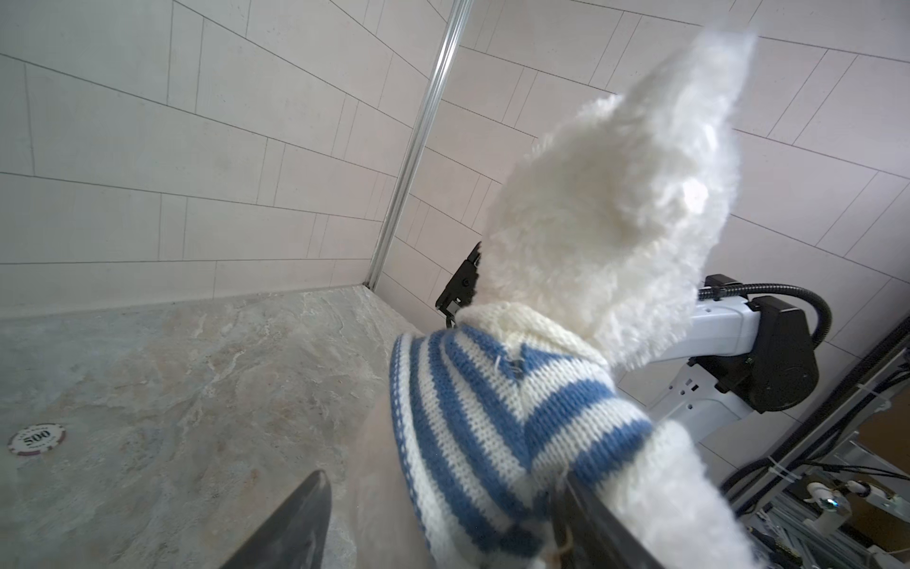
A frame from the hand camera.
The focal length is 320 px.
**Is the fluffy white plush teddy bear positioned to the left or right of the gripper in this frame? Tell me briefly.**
Should be right.

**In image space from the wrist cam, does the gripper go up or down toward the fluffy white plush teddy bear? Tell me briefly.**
Up in the wrist-cam view.

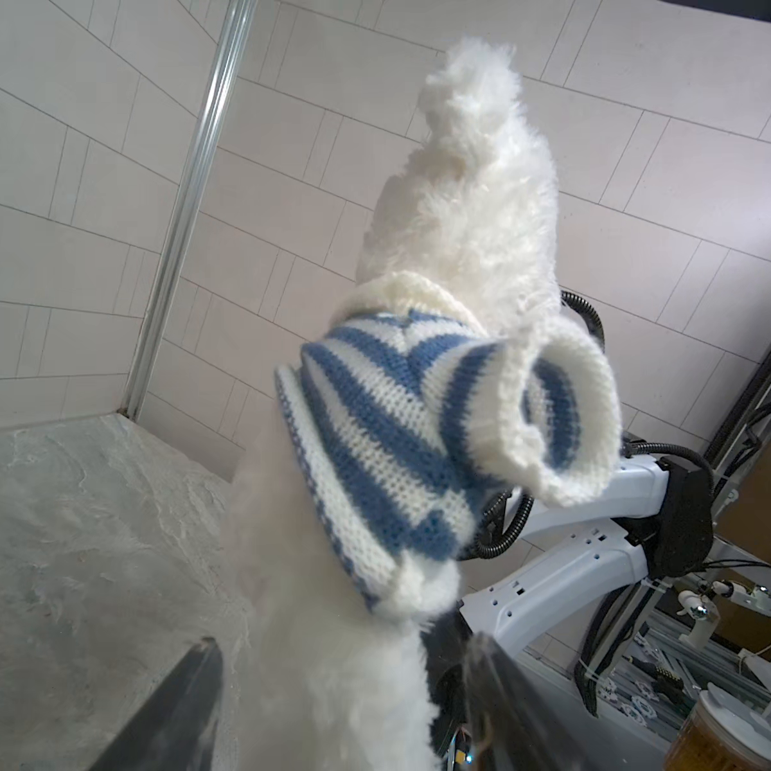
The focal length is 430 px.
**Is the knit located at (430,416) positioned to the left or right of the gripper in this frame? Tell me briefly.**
Should be right.

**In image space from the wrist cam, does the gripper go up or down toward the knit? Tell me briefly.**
Up in the wrist-cam view.

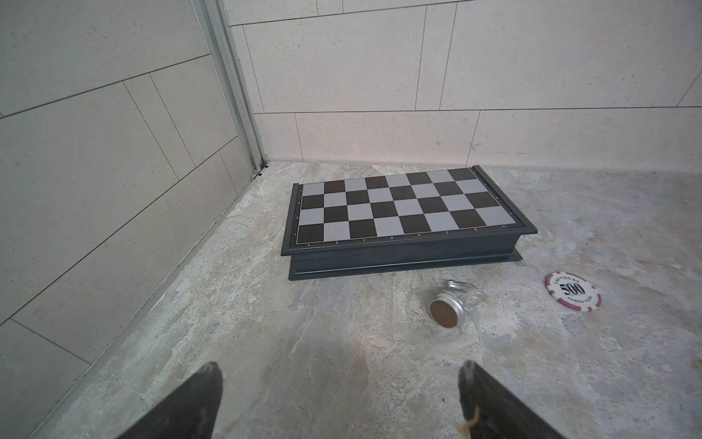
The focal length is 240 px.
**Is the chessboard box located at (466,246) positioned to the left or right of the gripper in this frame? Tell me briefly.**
Should be right.

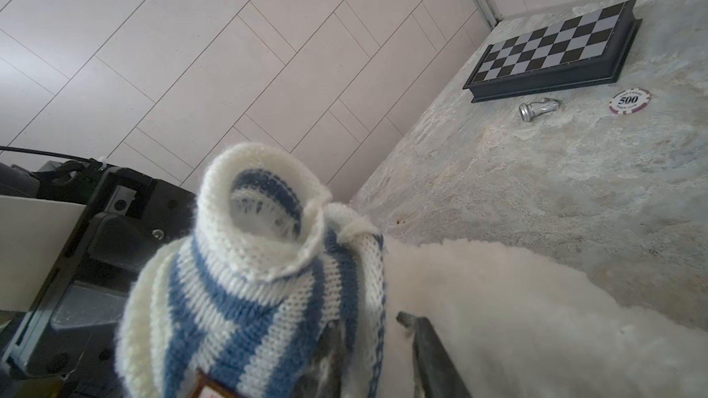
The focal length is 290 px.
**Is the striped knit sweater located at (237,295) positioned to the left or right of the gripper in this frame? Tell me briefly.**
Should be left.

